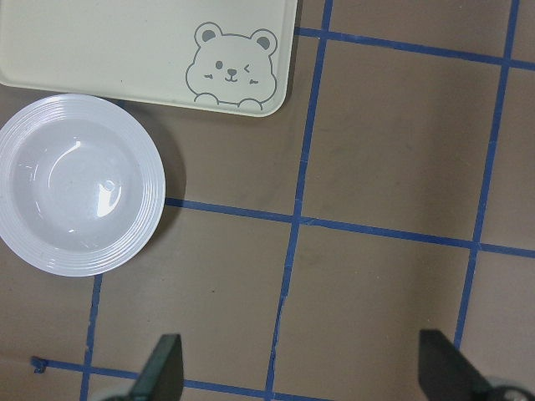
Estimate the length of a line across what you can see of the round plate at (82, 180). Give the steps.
Actual span ≈ 22.3 cm
Edges: (82, 95), (82, 276)
Span in the image = 276 - 95 = 181 px
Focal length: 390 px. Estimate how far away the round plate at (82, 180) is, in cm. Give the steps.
Depth = focal length * actual span / span in the image = 390 * 22.3 / 181 = 48.0 cm
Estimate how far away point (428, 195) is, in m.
0.51
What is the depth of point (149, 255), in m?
0.51
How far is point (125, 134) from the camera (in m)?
0.47
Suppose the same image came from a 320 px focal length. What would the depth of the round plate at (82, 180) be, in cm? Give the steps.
Depth = focal length * actual span / span in the image = 320 * 22.3 / 181 = 39.4 cm
